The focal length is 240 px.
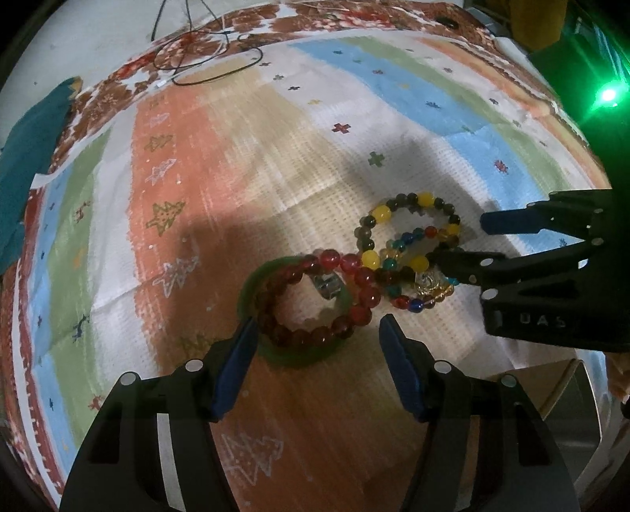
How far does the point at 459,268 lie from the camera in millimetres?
121

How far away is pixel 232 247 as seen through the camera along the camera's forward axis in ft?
0.559

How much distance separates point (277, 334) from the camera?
14.2 centimetres

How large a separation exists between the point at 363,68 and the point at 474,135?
0.665 ft

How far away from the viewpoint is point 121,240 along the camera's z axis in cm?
17.3

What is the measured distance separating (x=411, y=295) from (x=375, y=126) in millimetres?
175

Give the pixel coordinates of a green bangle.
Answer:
[252,288]

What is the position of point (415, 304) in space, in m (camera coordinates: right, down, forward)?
(0.063, 0.029, 0.149)

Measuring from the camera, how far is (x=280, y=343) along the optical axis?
0.458 ft

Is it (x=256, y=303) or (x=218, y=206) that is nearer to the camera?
(x=256, y=303)

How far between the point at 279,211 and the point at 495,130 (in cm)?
30.6

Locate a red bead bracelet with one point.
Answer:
[356,305]

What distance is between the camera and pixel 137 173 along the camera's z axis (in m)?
0.208

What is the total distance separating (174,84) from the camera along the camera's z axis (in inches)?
11.88

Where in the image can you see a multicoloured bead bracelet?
(410,272)

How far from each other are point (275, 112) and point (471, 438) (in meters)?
0.350

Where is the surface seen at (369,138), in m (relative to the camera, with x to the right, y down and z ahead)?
(0.049, -0.117, 0.210)

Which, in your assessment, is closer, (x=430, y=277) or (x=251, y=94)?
(x=430, y=277)

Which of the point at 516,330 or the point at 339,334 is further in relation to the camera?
the point at 339,334

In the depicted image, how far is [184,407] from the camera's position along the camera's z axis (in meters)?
0.054
